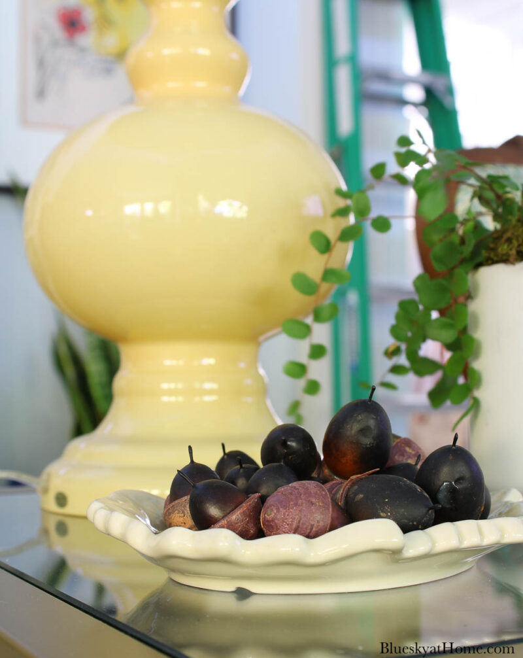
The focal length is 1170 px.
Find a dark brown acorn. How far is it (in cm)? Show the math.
Location: (357, 438)
Endpoints: (337, 476), (375, 386)
Size in the image = sqrt((375 - 337)^2 + (476 - 386)^2) = 98 px
Real size: about 3.4 cm
Distance from the camera = focal length * real size / size in the image = 1170 * 3.4 / 98 = 40.6 cm
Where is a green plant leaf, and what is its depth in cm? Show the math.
Location: (433, 201)
Endpoints: (425, 218), (440, 181)
Size in the image = sqrt((440 - 425)^2 + (218 - 181)^2) = 40 px
Real size: about 1.9 cm
Distance from the camera = focal length * real size / size in the image = 1170 * 1.9 / 40 = 55.6 cm
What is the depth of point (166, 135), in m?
0.581
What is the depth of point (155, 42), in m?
0.649
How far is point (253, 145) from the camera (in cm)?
58.6
